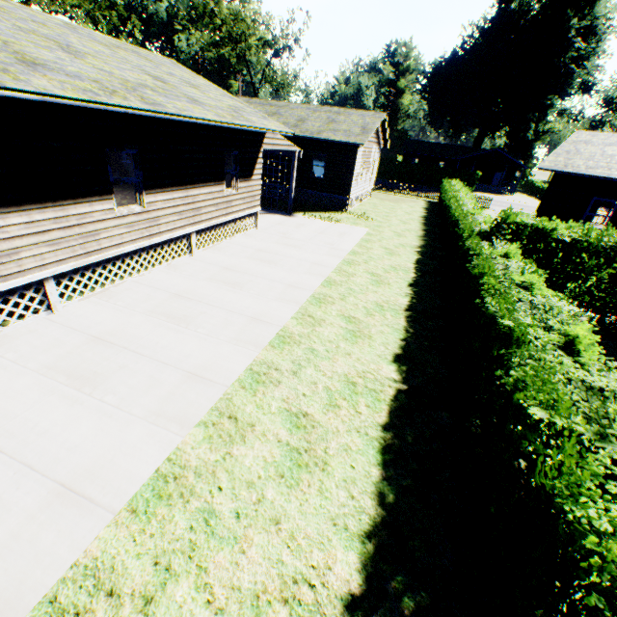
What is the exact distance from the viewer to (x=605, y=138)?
17234mm

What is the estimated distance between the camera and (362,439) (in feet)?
17.3

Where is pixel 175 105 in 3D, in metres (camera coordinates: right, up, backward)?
(-3.48, 5.33, -8.11)

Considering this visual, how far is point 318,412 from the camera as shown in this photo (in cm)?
569

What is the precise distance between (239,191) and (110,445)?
11.2 meters

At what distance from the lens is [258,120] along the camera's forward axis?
12.3m

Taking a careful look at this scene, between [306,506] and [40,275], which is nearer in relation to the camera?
[306,506]

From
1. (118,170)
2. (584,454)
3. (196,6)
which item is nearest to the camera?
(584,454)

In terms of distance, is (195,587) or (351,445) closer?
(195,587)

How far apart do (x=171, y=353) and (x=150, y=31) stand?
105 m

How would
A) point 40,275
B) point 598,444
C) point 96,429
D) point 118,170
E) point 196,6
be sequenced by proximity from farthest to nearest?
point 196,6 → point 118,170 → point 40,275 → point 96,429 → point 598,444

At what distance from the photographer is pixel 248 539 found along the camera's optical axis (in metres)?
3.79

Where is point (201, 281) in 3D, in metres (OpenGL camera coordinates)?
(-3.38, 0.84, -9.78)

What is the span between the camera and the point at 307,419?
5.50 meters

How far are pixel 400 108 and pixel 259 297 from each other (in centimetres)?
7635

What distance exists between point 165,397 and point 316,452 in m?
2.86

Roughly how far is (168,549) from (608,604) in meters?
4.05

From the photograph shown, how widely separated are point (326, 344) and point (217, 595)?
5.03 meters

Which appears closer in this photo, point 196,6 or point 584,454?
point 584,454

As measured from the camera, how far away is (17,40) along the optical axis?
6.38 metres

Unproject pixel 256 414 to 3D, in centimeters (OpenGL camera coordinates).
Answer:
(-92, -188, -548)

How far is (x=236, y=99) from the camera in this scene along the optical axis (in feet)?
45.4

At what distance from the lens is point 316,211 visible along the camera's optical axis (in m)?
21.5
